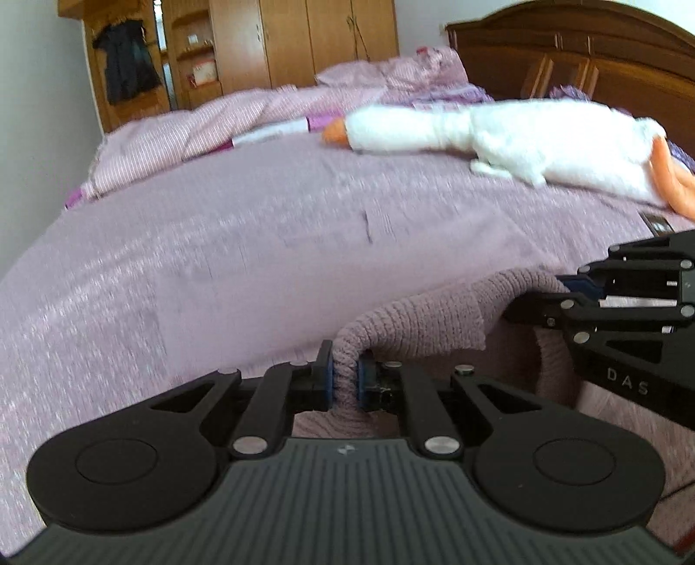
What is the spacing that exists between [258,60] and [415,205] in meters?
2.614

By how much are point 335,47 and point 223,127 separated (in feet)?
6.636

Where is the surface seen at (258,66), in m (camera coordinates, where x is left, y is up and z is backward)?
(0.783, 1.762, -2.306)

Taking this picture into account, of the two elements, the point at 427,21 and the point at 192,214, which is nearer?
the point at 192,214

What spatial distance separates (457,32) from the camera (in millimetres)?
1622

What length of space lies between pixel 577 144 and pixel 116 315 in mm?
825

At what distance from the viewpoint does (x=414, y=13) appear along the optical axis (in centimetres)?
204.6

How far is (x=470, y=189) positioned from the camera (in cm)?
54.2

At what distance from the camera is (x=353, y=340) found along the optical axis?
5.03 inches

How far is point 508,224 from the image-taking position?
0.429 metres

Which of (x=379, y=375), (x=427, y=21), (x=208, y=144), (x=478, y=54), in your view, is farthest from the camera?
(x=427, y=21)

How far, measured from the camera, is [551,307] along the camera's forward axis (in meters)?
0.130

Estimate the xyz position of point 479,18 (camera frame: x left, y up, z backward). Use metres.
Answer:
(-0.807, 1.576, -1.439)

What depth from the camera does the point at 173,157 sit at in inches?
37.84

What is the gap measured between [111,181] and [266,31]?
2176 mm

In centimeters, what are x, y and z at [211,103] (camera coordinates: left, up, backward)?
(53.9, 65.8, -106.3)

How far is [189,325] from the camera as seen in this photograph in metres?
0.324

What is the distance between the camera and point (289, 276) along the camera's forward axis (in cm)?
38.2

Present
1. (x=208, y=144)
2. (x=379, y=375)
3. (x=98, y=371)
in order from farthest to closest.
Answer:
1. (x=208, y=144)
2. (x=98, y=371)
3. (x=379, y=375)

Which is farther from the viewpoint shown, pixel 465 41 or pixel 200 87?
pixel 200 87

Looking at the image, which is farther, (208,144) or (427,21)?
(427,21)

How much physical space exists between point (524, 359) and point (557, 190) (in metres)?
0.530

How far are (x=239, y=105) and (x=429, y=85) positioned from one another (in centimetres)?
79.4
